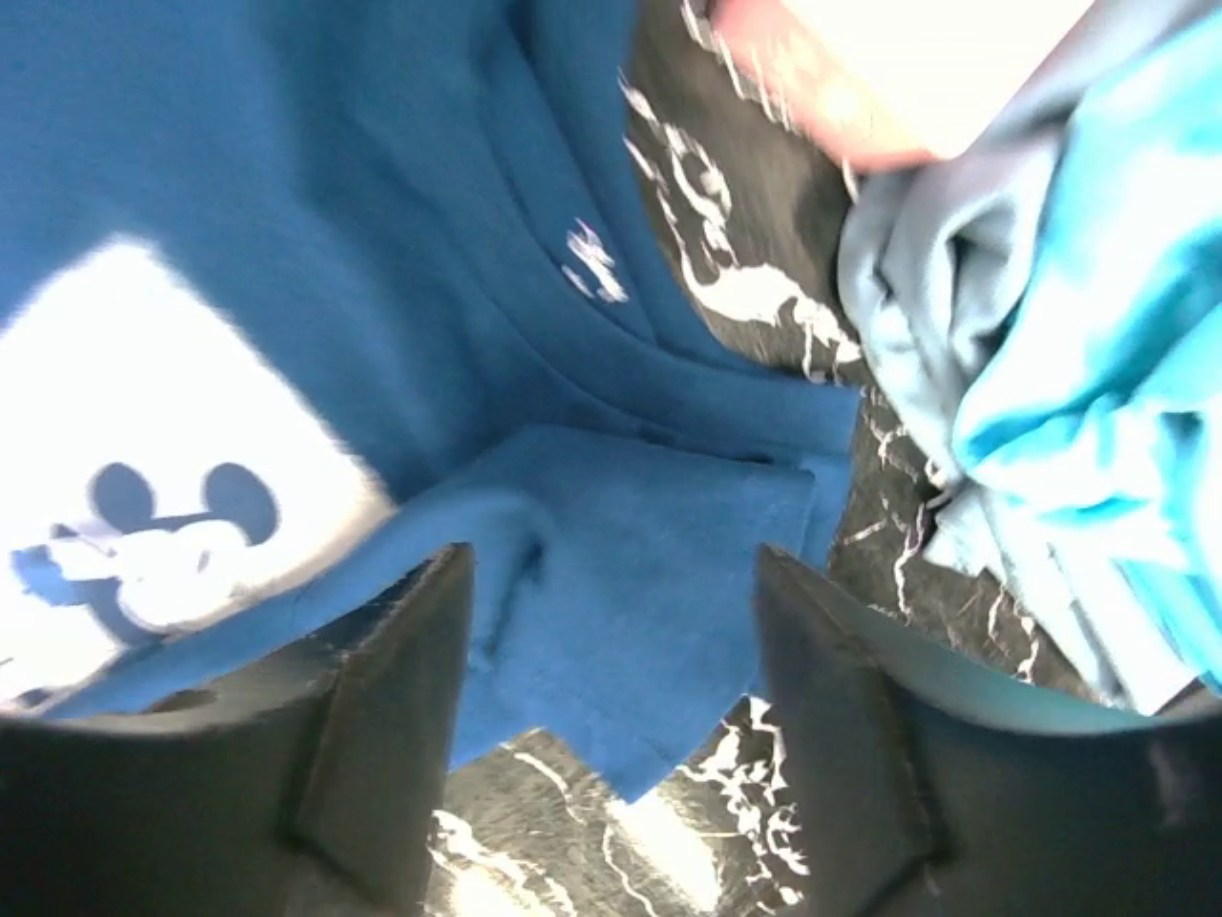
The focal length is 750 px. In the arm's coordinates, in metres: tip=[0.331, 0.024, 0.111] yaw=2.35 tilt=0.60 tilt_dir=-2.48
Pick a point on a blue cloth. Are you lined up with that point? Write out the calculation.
Blue cloth: at (1089, 421)
Spot straight below the gripper: (596, 486)
Gap right in the picture ~ 0.125 m
Gap up in the picture ~ 0.018 m
Picture right, in the arm's axes = (cos(yaw), sin(yaw)) = (cos(2.35), sin(2.35)) = (-0.703, 0.711)
Picture up, in the arm's axes = (-sin(yaw), cos(yaw)) = (-0.711, -0.703)
Move = gap right * picture right + gap up * picture up = 0.125 * (-0.703, 0.711) + 0.018 * (-0.711, -0.703) = (-0.101, 0.076) m
Target = tip + move = (0.331, 0.024) + (-0.101, 0.076) = (0.230, 0.100) m
Distance to move = sqrt((-0.101)**2 + 0.076**2) = 0.126 m
Lined up (within 0.02 m)? 0.126 >= 0.02, so no
